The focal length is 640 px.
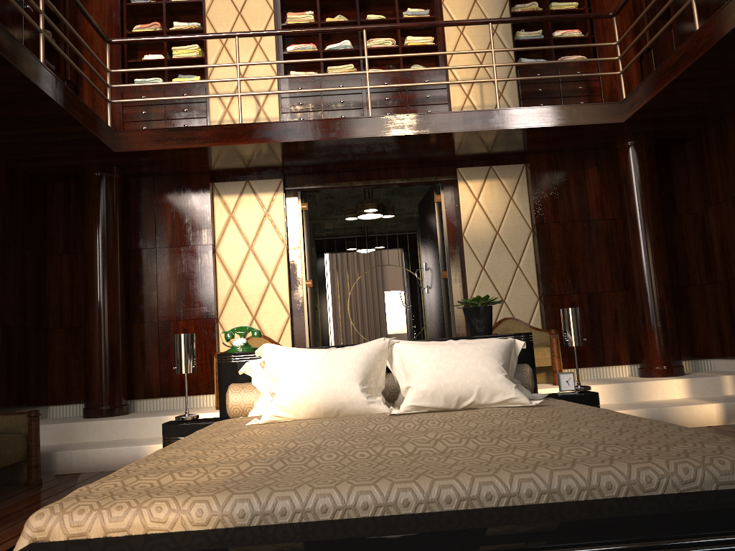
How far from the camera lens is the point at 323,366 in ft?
7.71

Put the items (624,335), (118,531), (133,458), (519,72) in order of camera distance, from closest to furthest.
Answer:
(118,531), (133,458), (624,335), (519,72)

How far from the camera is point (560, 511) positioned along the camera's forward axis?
1073 millimetres

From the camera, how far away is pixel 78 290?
5.18 meters

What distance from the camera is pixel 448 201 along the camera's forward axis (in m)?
5.58

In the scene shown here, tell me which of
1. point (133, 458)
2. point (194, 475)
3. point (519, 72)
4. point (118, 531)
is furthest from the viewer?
point (519, 72)

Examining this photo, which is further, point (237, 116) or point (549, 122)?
point (237, 116)

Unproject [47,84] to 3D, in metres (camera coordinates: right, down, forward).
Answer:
(-1.84, -1.10, 3.65)

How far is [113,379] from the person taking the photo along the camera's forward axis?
4763 millimetres

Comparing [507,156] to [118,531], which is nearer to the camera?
[118,531]

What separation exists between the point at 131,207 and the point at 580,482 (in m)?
4.83

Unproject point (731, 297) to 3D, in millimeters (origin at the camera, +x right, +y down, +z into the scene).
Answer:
(2810, 169, 4920)

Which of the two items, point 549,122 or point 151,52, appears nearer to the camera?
point 549,122

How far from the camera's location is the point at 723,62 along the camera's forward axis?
3841mm

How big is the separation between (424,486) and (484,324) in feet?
6.76

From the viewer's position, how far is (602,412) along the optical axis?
1986 millimetres

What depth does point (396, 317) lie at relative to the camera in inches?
285

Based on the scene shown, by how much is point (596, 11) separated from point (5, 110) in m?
4.85

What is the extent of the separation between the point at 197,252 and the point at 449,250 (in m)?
2.13

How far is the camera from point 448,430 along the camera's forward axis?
70.7 inches

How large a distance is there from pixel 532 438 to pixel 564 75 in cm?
403

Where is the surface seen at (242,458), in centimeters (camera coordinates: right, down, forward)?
(-30, 44, 154)

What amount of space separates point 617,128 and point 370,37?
246 cm
